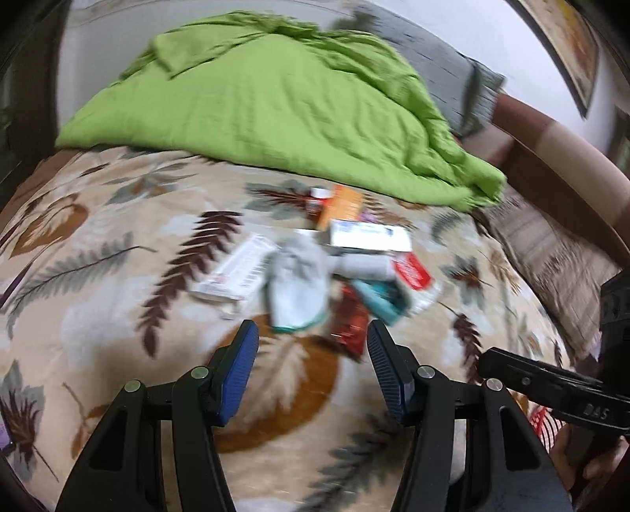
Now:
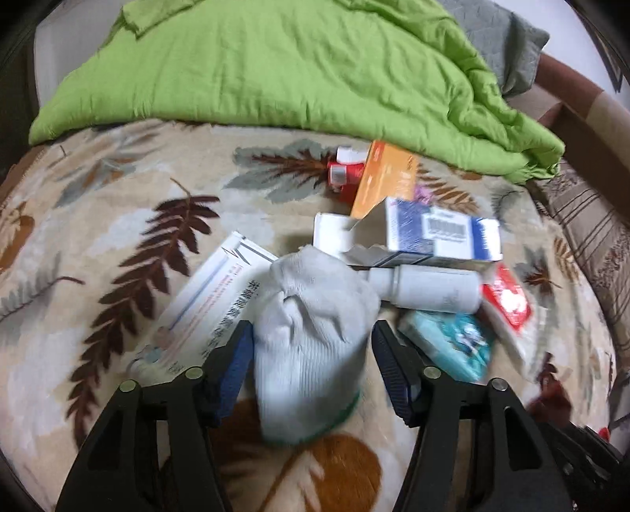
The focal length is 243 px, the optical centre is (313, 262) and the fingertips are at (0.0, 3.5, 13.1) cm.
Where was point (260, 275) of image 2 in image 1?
[270, 254]
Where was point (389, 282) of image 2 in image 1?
[338, 263]
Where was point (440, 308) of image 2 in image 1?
[367, 277]
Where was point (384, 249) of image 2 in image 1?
[332, 246]
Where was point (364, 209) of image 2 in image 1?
[326, 226]
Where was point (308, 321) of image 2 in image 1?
[300, 269]
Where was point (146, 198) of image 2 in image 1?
[191, 208]
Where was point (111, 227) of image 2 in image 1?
[170, 221]
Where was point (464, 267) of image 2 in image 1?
[383, 254]
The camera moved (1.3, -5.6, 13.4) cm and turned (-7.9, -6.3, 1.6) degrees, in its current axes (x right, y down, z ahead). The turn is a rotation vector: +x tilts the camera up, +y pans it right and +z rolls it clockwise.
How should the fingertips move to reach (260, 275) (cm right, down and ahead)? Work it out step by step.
Match in image 1: (270, 254)
Lens distortion: small
Without the rotation = (270, 254) rotated by (7.9, 6.3, -1.6) degrees = (296, 221)
Disparity in y = 221 − 275 = -54 px
Pixels from centre = 221 − 262 = -41 px
Depth = (focal length × move down − pixels from centre × move ahead) ÷ disparity = (243 × (-5.6) − (-41) × 13.4) ÷ (-54) = (-1360.8 − (-549.4)) ÷ (-54) = -811.4 ÷ (-54) = 15.0 cm
Right of the camera = (x − centre x) × depth ÷ focal length = (260 − 313) × 15.0 ÷ 243 = -3.3 cm
Down from the camera = (y − centre y) × depth ÷ focal length = (275 − 262) × 15.0 ÷ 243 = 0.8 cm
Offset = (right, down, depth) − fingertips = (-3.3, 0.8, 15.0) − (0.0, 3.5, 13.1) = (-3.3, -2.7, 1.9) cm
Between the fingers? no
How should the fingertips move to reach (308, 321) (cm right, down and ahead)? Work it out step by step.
Match in image 1: (300, 269)
Lens distortion: small
Without the rotation = (300, 269) rotated by (7.9, 6.3, -1.6) degrees = (327, 235)
Disparity in y = 235 − 321 = -86 px
Pixels from centre = 235 − 262 = -27 px
Depth = (focal length × move down − pixels from centre × move ahead) ÷ disparity = (243 × (-5.6) − (-27) × 13.4) ÷ (-86) = (-1360.8 − (-361.8)) ÷ (-86) = -999 ÷ (-86) = 11.6 cm
Right of the camera = (x − centre x) × depth ÷ focal length = (308 − 313) × 11.6 ÷ 243 = -0.2 cm
Down from the camera = (y − centre y) × depth ÷ focal length = (321 − 262) × 11.6 ÷ 243 = 2.8 cm
Offset = (right, down, depth) − fingertips = (-0.2, 2.8, 11.6) − (0.0, 3.5, 13.1) = (-0.2, -0.7, -1.5) cm
Between the fingers? yes
